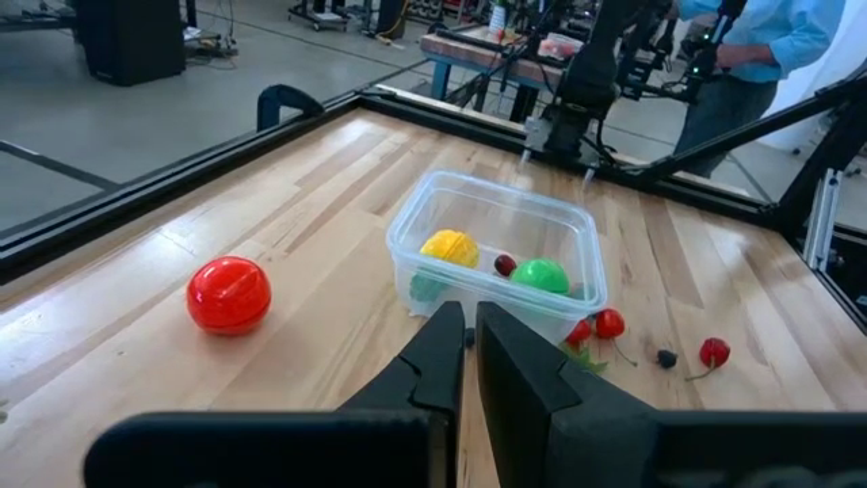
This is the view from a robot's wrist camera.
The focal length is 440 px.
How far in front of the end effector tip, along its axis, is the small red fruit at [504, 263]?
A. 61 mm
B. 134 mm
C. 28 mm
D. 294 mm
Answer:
D. 294 mm
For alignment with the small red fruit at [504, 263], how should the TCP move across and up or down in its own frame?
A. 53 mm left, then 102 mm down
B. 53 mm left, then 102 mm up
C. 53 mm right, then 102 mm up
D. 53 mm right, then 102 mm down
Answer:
D. 53 mm right, then 102 mm down
